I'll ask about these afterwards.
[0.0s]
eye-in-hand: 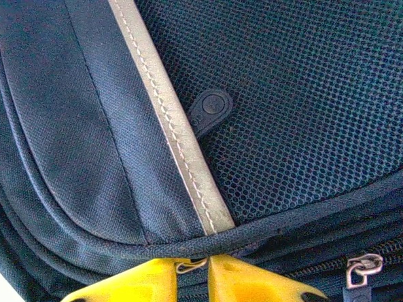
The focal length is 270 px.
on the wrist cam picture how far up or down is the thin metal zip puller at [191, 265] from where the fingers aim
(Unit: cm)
0.2 up

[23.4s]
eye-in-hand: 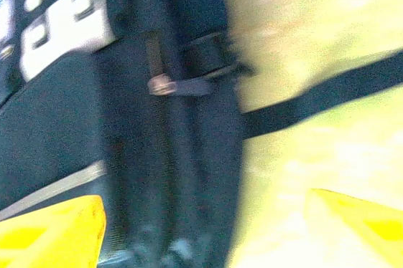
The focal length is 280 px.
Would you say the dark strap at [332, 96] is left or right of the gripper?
right

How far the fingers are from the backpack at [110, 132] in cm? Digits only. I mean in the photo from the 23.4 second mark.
11.4

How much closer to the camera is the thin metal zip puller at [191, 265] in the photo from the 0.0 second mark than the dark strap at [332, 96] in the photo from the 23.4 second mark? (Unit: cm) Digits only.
13.0

